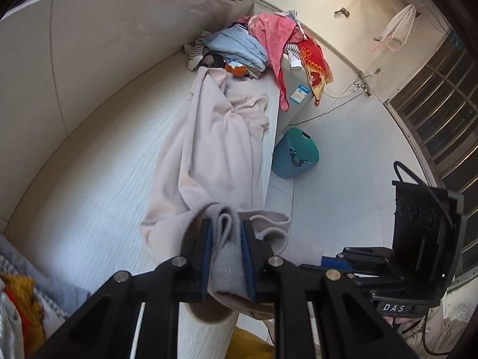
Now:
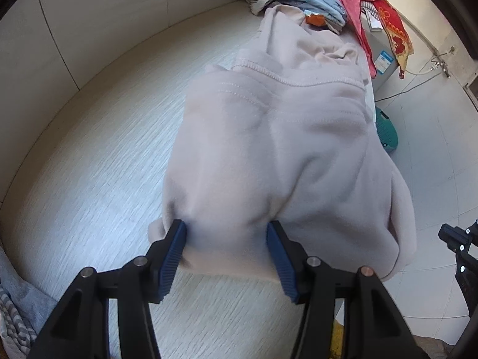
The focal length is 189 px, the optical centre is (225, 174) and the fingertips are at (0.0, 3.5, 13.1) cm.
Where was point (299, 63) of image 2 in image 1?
[212, 124]
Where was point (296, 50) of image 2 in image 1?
[212, 114]
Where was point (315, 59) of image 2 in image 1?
[224, 118]
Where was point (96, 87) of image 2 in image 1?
[82, 135]
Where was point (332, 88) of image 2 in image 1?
[230, 142]
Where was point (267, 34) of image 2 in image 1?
[196, 99]
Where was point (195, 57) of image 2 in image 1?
[148, 116]
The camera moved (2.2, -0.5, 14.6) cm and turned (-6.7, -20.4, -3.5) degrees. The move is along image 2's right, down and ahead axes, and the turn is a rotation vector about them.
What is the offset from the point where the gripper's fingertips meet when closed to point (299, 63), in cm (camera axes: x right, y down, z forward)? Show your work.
Same point in image 1: (212, 124)
Lens distortion: too large to triangulate
Depth by eye ≈ 19.1 cm
Right of the camera ≈ 9.1 cm
Down from the camera ≈ -13.8 cm
Offset = (right, down, depth) - fingertips = (9.1, -13.8, 19.1) - (0.0, 3.5, 13.1) = (9.1, -17.3, 6.0) cm
Between the fingers? no
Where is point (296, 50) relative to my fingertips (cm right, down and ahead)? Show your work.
Same point in image 1: (212, 114)
Lens distortion: too large to triangulate
Depth by eye ≈ 19.2 cm
Right of the camera ≈ 9.1 cm
Down from the camera ≈ -16.0 cm
Offset = (right, down, depth) - fingertips = (9.1, -16.0, 19.2) - (0.0, 3.5, 13.1) = (9.1, -19.5, 6.1) cm
Between the fingers? no
